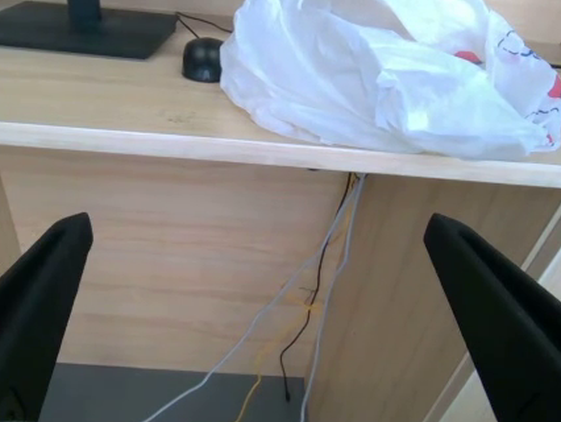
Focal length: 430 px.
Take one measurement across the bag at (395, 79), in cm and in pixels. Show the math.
Real size ≈ 30.0 cm
Opposite edges: (221, 79), (560, 79)
Size in the image = 560 − 221 = 339 px
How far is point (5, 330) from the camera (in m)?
0.09
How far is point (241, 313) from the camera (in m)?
1.09
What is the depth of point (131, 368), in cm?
121.3
